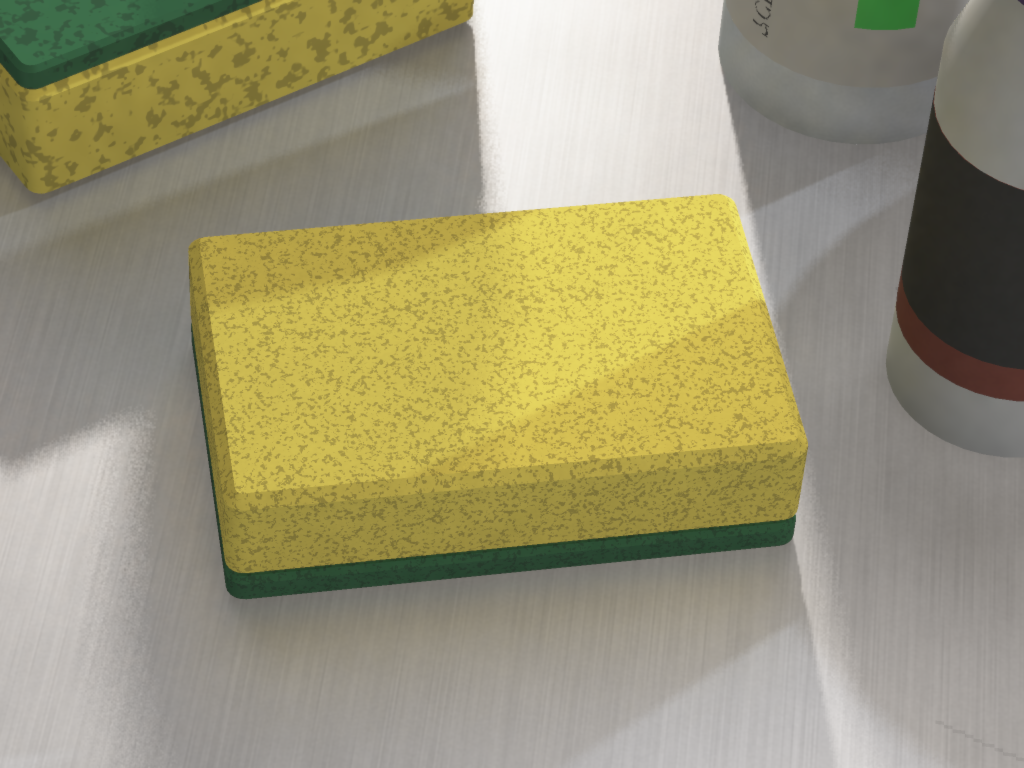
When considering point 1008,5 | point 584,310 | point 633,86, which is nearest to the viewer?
point 1008,5

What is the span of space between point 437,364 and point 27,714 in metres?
0.092

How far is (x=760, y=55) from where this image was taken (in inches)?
25.53

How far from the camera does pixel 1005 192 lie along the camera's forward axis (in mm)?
554

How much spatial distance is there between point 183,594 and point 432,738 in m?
0.052

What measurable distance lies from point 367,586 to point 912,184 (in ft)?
0.485

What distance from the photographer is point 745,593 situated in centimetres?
57.4

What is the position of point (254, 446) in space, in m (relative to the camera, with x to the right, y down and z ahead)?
(-0.043, 0.010, 0.557)

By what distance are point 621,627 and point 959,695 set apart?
0.191 feet

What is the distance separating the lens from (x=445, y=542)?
0.564m

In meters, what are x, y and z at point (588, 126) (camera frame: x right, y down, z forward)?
(0.015, -0.051, 0.653)

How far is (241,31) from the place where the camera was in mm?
633

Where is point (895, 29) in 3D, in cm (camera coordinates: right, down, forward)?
(7.3, -6.7, 63.1)

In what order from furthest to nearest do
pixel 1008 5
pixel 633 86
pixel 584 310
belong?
1. pixel 633 86
2. pixel 584 310
3. pixel 1008 5

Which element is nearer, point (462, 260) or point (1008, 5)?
point (1008, 5)

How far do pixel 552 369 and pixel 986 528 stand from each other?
0.273ft

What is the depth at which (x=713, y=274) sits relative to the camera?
0.589 metres

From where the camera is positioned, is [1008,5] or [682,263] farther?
[682,263]

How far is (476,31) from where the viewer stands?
0.671m

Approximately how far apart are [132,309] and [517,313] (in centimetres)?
7.8

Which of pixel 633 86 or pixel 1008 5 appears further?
pixel 633 86

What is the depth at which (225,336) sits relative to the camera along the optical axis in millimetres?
574

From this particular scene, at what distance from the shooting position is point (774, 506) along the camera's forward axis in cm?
57.2
